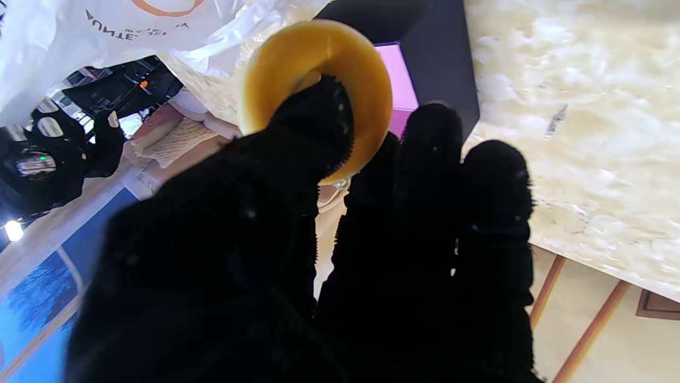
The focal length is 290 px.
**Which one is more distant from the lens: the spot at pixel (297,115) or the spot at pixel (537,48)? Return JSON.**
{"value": "spot at pixel (537,48)"}

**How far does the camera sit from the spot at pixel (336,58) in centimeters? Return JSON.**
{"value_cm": 10.3}

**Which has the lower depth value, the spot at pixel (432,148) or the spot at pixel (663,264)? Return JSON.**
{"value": "spot at pixel (432,148)"}

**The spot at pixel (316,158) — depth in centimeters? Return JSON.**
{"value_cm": 8.0}

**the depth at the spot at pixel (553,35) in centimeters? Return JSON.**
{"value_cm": 18.4}

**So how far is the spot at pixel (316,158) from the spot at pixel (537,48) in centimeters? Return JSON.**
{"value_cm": 20.5}

